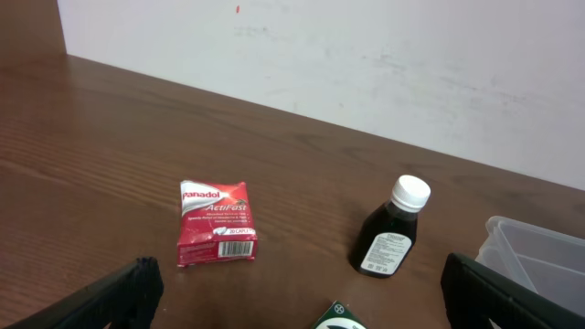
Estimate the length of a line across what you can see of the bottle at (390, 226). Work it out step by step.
Actual size ≈ 4.7 cm
Edges: (371, 214), (414, 241)
Size in pixels = √((414 − 371)² + (241 − 214)²) = 51 px
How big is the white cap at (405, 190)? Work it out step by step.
Actual size ≈ 3.0 cm
Edges: (394, 185), (426, 201)
Size in pixels = √((426 − 394)² + (201 − 185)²) = 36 px
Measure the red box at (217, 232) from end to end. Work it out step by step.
Actual size ≈ 7.8 cm
Edges: (217, 185), (217, 260)
Size in pixels = 260 − 185 = 75 px
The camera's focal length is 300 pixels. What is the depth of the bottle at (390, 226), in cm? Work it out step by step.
Depth = focal length × actual size / size in pixels = 300 × 4.7 / 51 = 27.6 cm
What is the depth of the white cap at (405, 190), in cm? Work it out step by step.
Depth = focal length × actual size / size in pixels = 300 × 3.0 / 36 = 25.0 cm
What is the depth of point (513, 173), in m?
0.61
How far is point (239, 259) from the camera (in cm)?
28.9
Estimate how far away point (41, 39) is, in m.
0.58
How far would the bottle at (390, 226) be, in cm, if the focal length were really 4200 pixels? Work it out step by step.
Depth = focal length × actual size / size in pixels = 4200 × 4.7 / 51 = 387.1 cm
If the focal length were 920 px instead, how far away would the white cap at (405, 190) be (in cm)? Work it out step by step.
Depth = focal length × actual size / size in pixels = 920 × 3.0 / 36 = 76.7 cm
